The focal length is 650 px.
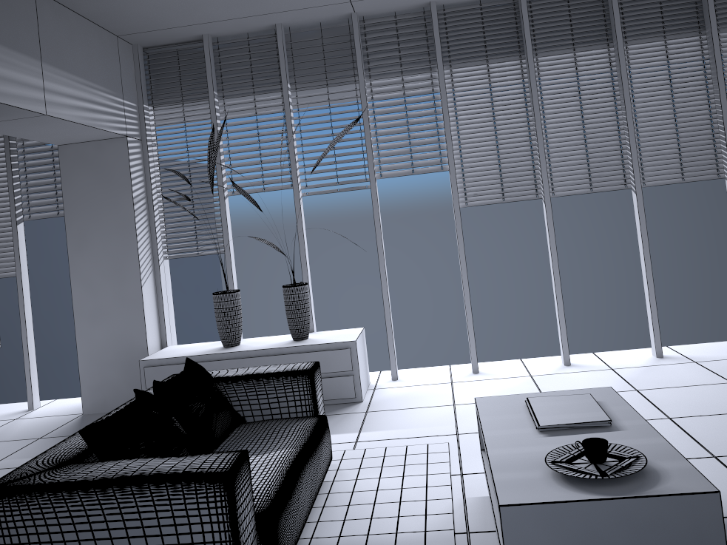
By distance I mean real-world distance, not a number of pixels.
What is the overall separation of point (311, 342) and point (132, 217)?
5.95 feet

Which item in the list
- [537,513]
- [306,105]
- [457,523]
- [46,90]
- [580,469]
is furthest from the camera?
[306,105]

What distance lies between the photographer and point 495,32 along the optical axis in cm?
523

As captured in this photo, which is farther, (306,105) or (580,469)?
(306,105)

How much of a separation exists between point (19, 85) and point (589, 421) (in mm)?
3668

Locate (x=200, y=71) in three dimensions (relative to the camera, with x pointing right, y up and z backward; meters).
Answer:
(-1.47, 1.82, -5.74)

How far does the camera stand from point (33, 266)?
462 inches

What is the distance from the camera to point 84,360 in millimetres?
5444

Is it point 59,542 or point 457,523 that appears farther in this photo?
point 457,523

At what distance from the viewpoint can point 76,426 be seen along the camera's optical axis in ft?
16.9

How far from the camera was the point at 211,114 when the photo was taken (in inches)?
214

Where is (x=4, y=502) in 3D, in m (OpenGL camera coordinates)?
(-1.19, -0.76, -2.26)

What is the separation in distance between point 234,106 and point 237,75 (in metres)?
0.65

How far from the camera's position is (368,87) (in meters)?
5.38

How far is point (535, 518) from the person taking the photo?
2.07m

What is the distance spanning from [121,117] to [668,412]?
4457 millimetres

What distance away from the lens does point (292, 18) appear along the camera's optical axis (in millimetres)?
5206

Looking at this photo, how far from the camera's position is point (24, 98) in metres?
3.93

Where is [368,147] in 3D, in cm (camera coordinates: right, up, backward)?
(4, 103, -531)

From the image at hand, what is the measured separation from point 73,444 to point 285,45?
13.3 feet

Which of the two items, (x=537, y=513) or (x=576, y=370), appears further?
(x=576, y=370)

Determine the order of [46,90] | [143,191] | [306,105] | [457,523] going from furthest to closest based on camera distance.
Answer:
1. [306,105]
2. [143,191]
3. [46,90]
4. [457,523]

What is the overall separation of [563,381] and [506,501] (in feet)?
9.53
